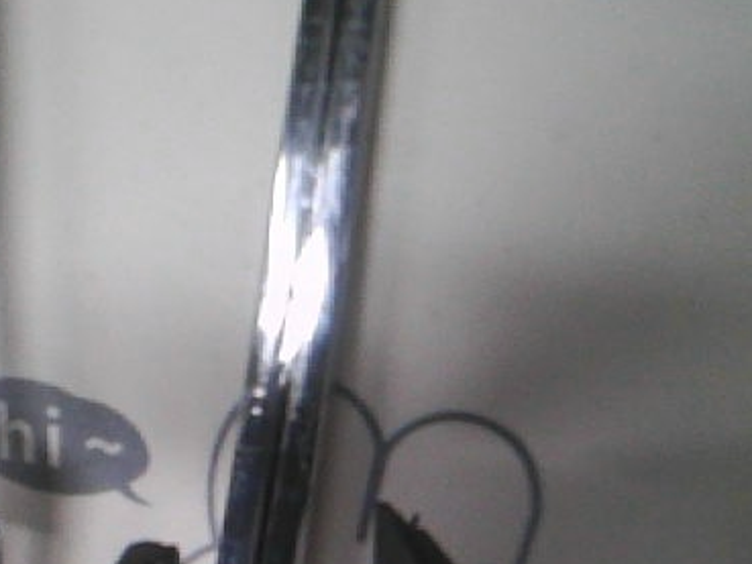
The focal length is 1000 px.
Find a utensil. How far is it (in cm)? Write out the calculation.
Location: (320, 170)
Endpoints: (254, 321), (337, 334)
Size in pixels = sqrt((337 - 254)**2 + (334 - 321)**2) = 84 px
Physical size ~ 1.2 cm
Depth = focal length * physical size / size in pixels = 1000 * 1.2 / 84 = 14.3 cm
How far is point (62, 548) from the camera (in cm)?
16.1
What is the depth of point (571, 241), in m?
0.128
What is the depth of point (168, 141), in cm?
13.9
